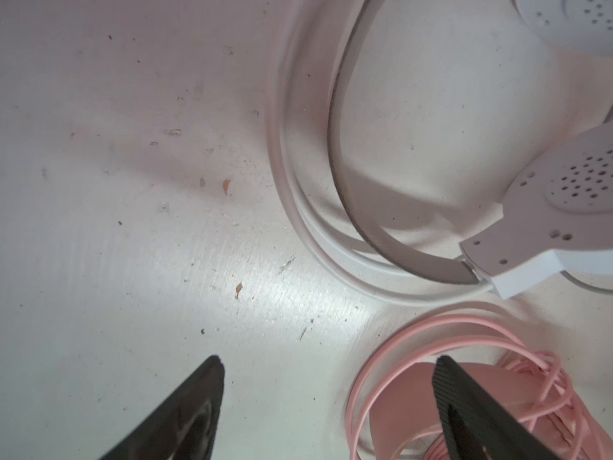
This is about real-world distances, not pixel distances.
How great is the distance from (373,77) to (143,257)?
0.164m

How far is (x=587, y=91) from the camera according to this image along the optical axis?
6.41 inches

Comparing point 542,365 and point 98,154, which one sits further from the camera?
point 542,365

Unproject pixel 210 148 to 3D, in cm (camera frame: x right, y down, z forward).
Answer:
(-5.1, -4.1, 14.4)

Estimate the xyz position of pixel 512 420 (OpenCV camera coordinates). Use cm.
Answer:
(5.0, 4.3, 5.9)

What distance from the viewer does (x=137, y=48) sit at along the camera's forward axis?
0.416 ft

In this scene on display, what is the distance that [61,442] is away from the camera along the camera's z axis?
0.618 ft

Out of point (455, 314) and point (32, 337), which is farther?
point (455, 314)

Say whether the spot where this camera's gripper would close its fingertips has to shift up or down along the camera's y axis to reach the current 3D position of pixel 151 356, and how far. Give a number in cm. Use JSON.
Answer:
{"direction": "down", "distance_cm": 2.7}

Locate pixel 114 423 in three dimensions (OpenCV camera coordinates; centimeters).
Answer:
(-13.0, 12.3, 19.0)

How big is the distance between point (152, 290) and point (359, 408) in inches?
7.28

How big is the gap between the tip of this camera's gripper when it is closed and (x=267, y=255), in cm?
8.7

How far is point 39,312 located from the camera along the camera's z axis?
0.159m

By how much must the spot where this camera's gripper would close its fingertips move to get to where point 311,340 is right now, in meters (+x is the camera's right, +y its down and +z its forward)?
(-0.003, 0.027, 0.098)

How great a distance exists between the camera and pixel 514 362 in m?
0.221

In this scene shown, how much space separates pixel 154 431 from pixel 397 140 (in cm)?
16.3

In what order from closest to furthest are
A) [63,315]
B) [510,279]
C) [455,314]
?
[510,279]
[63,315]
[455,314]

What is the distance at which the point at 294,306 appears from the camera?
0.597ft

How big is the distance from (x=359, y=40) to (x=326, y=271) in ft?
0.426

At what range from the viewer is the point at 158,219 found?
0.499 ft

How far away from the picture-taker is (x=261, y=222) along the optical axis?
160mm

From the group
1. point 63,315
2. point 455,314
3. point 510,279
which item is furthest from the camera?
point 455,314

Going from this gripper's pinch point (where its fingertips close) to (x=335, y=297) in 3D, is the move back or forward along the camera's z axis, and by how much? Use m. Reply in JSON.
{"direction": "forward", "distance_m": 0.090}

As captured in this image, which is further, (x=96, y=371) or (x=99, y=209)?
(x=96, y=371)

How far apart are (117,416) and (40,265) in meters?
0.108

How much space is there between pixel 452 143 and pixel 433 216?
0.047 meters

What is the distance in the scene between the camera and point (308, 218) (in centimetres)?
16.4
